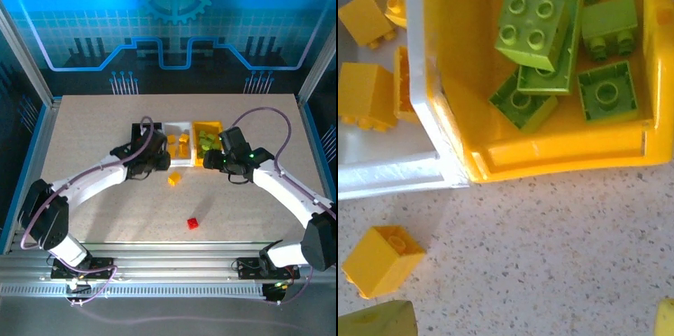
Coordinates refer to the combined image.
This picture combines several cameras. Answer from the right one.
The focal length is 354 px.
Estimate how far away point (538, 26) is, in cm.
18.6
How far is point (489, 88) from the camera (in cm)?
24.0
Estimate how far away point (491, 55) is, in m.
0.25
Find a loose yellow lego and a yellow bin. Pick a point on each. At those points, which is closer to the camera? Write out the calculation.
Loose yellow lego: pixel (382, 260), depth ~ 23.4 cm
Yellow bin: pixel (555, 152), depth ~ 20.1 cm
Compare the depths: 20.1 < 23.4
Closer: yellow bin
